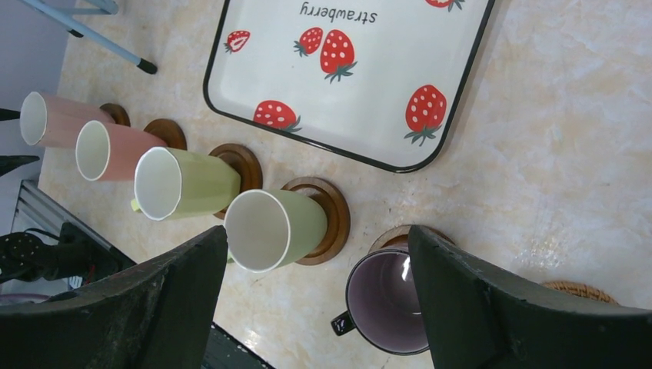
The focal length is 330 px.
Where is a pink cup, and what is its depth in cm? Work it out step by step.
Location: (55, 117)
Endpoints: (60, 147), (70, 100)
Size in the image = √((70 - 60)² + (147 - 100)²) = 48 px
Real size ≈ 7.7 cm
Depth = focal length × real size / size in the image = 330 × 7.7 / 48 = 52.9 cm
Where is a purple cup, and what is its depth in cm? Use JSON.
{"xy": [384, 313], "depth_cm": 33.2}
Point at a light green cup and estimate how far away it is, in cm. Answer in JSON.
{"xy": [274, 219], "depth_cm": 37.1}
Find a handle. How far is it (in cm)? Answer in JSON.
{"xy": [343, 324], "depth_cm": 31.1}
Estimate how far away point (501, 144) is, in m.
0.33
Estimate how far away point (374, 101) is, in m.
0.39
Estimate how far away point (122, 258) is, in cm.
59.6
